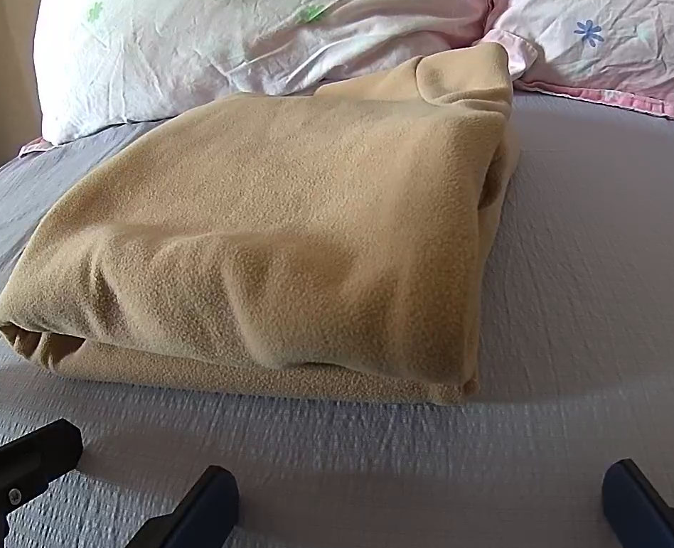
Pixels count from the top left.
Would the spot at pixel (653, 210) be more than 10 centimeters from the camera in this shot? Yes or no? Yes
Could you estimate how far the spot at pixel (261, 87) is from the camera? Approx. 36.5 centimeters
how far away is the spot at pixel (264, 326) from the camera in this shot Approx. 9.5 centimeters
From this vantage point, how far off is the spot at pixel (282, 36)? Approx. 33.3 centimeters
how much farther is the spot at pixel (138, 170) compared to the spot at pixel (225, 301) Approx. 6.8 centimeters
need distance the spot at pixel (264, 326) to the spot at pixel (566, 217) Approx. 15.4 centimeters
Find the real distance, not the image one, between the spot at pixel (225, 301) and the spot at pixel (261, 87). Approx. 32.2 centimeters
